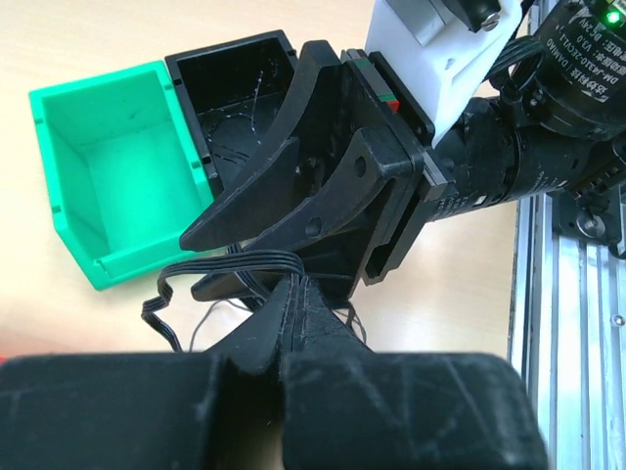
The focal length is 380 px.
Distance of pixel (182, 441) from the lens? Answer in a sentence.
Its depth is about 31 mm.
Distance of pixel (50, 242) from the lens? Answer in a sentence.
Its depth is about 367 mm.
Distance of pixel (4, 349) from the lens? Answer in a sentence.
Its depth is about 330 mm.
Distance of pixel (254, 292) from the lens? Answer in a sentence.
Its depth is about 189 mm.
